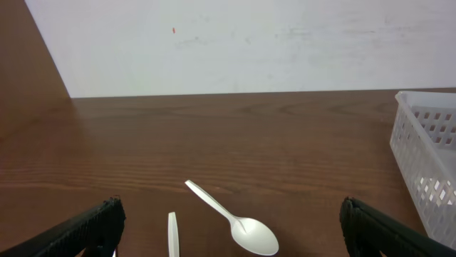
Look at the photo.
Q: How far left or right, up or down, and forward or back must the fingertips move to reach the spoon at (254, 236)?
A: right 1.1 inches, down 5.8 inches, forward 4.2 inches
Q: Estimate depth: the basket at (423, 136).
A: 10.1 inches
Q: Should you shift left or right to be lined up with the basket?
A: right
